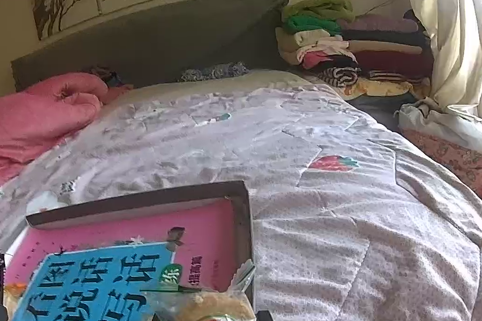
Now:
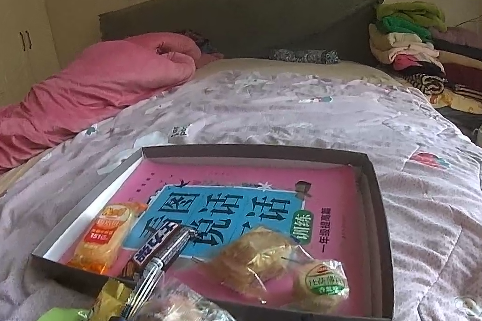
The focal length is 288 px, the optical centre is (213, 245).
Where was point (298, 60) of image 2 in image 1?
[205, 77]
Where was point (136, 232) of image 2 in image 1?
[19, 314]
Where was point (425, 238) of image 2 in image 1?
[320, 266]
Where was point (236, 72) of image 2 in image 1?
[137, 104]
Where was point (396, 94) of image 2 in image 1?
[301, 95]
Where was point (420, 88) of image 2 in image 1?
[332, 82]
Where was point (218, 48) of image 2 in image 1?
[126, 79]
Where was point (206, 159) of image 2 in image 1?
[83, 218]
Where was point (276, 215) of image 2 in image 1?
[144, 275]
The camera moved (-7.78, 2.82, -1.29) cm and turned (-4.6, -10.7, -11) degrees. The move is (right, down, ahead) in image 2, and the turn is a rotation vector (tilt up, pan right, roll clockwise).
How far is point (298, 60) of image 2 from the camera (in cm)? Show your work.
Match in image 1: (205, 77)
Lens distortion: too large to triangulate
Depth ~ 139.7 cm
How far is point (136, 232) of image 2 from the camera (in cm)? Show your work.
Match in image 1: (19, 314)
Lens distortion: too large to triangulate
Depth ~ 28.6 cm
